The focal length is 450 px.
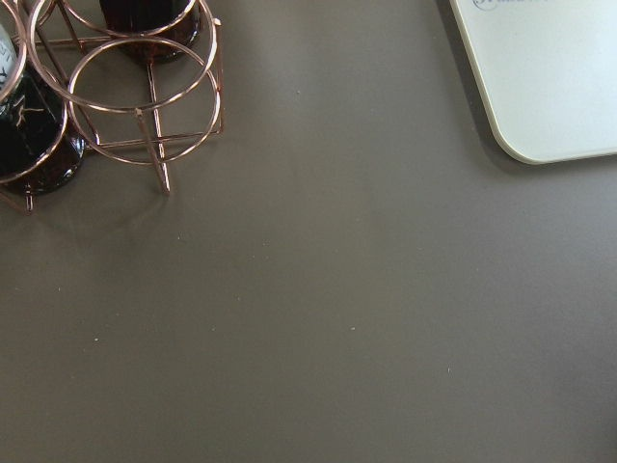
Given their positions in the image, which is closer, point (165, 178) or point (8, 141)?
point (8, 141)

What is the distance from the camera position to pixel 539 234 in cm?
36.3

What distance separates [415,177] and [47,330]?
0.281 m

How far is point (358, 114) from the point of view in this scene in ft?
1.192

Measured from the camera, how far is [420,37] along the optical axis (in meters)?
0.396

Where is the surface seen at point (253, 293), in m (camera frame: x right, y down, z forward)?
(-0.039, 0.041, 0.311)

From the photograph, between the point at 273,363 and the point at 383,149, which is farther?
the point at 383,149

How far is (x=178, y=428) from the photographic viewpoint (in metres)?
0.281

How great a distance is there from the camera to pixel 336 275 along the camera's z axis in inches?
12.79

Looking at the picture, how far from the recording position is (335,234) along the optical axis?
333mm

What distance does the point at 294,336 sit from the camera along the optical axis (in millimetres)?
308

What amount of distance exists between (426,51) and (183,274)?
27.9 cm

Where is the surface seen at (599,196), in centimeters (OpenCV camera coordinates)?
(24.9, -3.3, 38.4)

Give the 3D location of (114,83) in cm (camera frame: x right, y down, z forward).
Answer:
(-14.5, -11.2, 33.3)

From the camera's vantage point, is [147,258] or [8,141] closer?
[8,141]

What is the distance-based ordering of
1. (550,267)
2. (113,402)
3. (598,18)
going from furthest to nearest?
(598,18) > (550,267) > (113,402)

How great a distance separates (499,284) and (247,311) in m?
0.194

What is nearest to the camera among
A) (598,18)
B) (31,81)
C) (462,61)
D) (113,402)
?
(31,81)

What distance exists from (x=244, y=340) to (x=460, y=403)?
158 mm

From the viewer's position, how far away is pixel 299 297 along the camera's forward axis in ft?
1.037

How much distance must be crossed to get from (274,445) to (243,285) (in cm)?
10.6

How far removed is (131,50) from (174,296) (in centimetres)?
18.4

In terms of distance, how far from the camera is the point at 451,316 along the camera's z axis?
1.089 ft
